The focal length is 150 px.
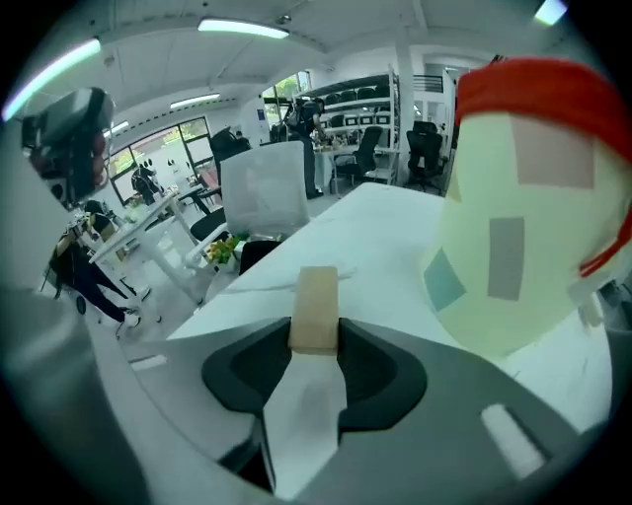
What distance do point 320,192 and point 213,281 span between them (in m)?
2.10

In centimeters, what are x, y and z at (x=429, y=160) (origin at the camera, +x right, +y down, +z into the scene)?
(161.0, -122.9, 165.5)

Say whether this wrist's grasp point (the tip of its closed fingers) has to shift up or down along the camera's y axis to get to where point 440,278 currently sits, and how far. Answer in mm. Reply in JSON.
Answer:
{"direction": "up", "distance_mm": 20}

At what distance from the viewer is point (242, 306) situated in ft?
0.53

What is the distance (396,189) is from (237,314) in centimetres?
44.1

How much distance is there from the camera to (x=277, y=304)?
16.0cm

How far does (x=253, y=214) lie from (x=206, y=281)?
1.04m

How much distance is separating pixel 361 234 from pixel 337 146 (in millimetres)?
2596

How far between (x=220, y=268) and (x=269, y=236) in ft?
0.92

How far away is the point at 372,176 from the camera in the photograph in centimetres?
242.5

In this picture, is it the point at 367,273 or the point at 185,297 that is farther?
the point at 185,297

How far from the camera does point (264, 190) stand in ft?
2.10

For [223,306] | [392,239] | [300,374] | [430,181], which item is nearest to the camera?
[300,374]

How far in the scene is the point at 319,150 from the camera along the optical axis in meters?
2.21

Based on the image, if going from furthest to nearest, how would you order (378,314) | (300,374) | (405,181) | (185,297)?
1. (405,181)
2. (185,297)
3. (378,314)
4. (300,374)

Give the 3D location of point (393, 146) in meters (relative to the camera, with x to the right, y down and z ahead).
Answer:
(1.215, -1.577, 1.943)

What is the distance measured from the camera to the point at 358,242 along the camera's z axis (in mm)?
224

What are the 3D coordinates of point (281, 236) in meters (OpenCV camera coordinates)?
(-0.171, -0.047, 0.718)

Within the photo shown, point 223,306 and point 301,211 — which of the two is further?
point 301,211

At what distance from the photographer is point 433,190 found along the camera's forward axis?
7.007 feet

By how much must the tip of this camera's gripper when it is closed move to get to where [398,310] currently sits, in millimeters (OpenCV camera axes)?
(92, 14, 30)

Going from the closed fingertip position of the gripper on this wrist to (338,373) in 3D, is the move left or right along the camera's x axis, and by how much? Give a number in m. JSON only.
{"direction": "right", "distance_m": 0.025}

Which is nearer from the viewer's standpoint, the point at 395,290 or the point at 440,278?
the point at 440,278

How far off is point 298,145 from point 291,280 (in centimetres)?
57.0

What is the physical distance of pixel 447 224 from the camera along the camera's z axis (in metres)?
0.12

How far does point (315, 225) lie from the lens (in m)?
0.27

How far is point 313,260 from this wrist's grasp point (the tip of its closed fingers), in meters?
0.10
